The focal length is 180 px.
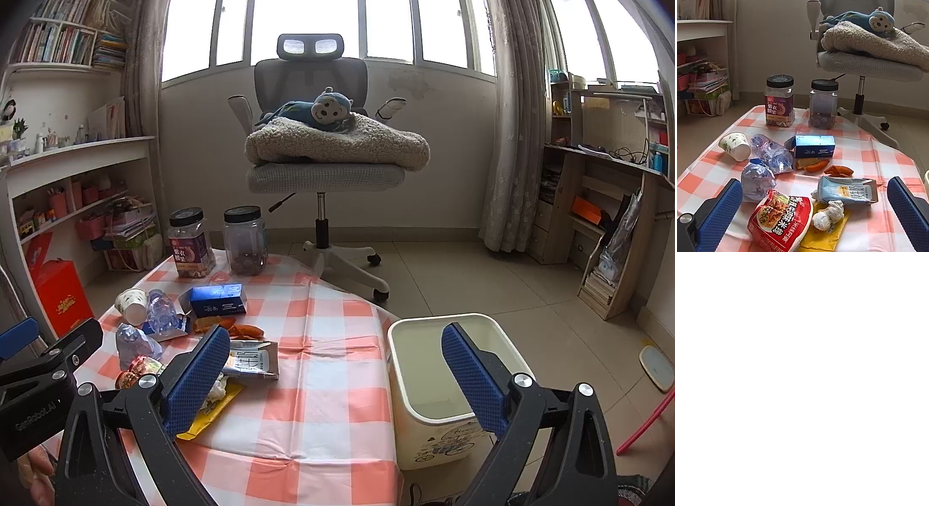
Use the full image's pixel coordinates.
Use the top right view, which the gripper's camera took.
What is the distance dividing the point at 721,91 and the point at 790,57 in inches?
24.69

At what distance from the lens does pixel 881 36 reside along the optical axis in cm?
68.1

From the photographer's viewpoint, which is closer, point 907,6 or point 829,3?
point 829,3

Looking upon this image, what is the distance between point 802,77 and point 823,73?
0.180m

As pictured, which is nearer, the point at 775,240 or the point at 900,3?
the point at 775,240

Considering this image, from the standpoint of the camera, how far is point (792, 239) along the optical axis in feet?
0.793

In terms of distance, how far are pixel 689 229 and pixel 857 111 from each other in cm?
102.0

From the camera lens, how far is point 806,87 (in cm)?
150.6

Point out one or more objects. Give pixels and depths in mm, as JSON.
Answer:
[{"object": "white crumpled tissue", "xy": [827, 215], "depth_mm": 286}, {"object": "yellow wrapper", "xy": [825, 235], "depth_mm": 274}, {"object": "crumpled silver wrapper", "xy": [756, 181], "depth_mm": 328}, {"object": "red snack bag", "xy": [781, 223], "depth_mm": 254}, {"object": "light-blue milk pouch", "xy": [848, 190], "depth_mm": 333}, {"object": "blue box", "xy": [814, 146], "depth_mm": 460}]

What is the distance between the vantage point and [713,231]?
0.071 meters

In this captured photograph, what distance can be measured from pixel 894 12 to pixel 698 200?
5.341ft

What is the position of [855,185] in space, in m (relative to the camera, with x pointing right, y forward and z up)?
(0.105, 0.345, -0.122)

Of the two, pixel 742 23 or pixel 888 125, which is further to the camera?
pixel 742 23

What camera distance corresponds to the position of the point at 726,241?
0.255 metres

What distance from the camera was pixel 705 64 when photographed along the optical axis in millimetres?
1214

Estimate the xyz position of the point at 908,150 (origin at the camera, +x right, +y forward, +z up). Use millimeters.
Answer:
(650, 965, -150)

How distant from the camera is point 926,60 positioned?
2.052 ft

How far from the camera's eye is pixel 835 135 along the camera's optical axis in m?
0.595
